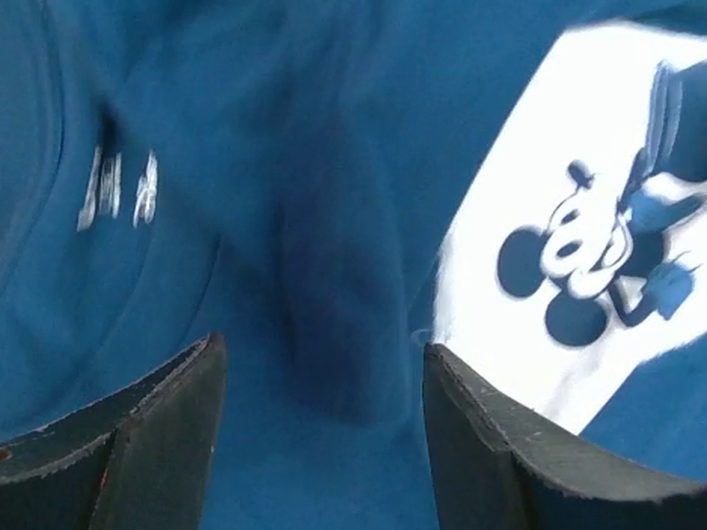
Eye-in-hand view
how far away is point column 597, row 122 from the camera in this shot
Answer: about 23.9 cm
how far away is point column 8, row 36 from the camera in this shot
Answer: about 16.4 cm
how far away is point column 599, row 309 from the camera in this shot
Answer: about 24.6 cm
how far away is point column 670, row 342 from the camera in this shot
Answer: about 26.5 cm
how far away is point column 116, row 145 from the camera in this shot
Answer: about 17.8 cm
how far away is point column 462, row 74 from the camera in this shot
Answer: about 19.3 cm
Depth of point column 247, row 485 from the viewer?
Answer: about 20.2 cm
